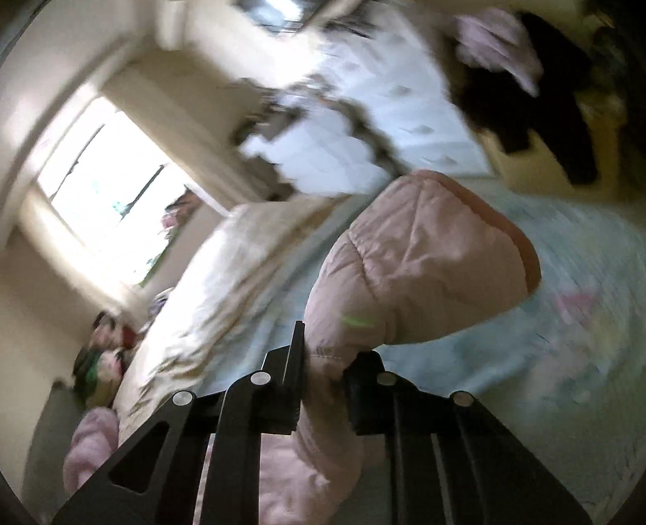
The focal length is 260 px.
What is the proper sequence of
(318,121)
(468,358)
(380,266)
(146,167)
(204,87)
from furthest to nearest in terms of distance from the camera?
(146,167) > (204,87) > (318,121) > (468,358) > (380,266)

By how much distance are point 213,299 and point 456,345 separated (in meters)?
0.700

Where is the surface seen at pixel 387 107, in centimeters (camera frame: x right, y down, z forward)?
(27.9, -67.1, 93.0)

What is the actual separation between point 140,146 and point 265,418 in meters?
3.773

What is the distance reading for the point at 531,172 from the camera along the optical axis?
0.656 metres

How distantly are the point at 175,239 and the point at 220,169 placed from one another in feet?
2.937

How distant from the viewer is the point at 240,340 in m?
0.447

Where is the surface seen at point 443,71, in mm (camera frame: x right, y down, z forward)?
(401, -639, 594)

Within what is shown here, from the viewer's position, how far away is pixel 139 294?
2.125m

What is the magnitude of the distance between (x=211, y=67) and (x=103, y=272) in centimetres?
237.7

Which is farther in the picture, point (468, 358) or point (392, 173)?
point (392, 173)

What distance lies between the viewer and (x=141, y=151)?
2.508 metres

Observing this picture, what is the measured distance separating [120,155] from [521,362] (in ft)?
12.826

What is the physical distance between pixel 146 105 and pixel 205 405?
3.080 meters

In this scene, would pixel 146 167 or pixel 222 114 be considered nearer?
pixel 222 114

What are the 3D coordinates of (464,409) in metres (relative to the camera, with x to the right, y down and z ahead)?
(0.042, 0.043, 0.057)

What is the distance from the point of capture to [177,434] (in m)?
0.048

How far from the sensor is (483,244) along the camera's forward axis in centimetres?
8.3

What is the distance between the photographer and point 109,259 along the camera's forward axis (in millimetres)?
1976

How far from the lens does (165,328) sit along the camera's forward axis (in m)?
1.007

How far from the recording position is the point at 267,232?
2.325 ft

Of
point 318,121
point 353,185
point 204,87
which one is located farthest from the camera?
point 204,87

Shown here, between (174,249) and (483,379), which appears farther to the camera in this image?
(174,249)
